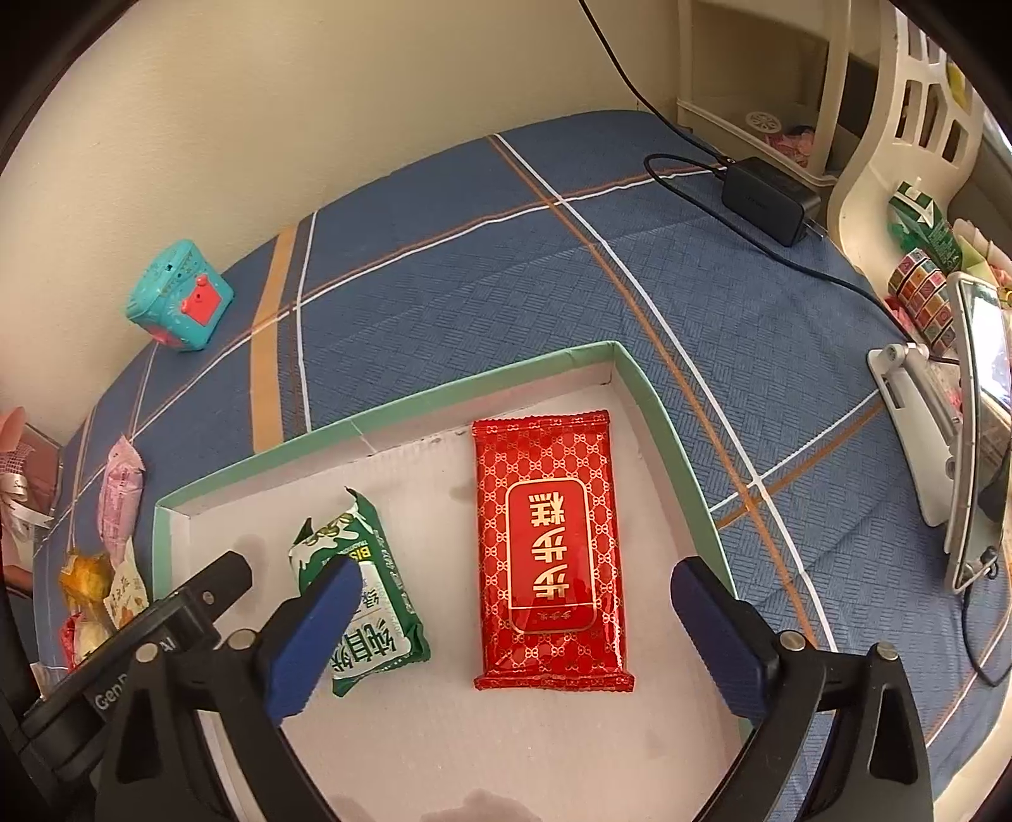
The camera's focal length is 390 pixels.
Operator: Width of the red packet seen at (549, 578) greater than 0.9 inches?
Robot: yes
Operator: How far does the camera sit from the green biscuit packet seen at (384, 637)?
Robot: ~4.9 inches
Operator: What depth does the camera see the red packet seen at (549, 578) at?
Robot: ~5.4 inches
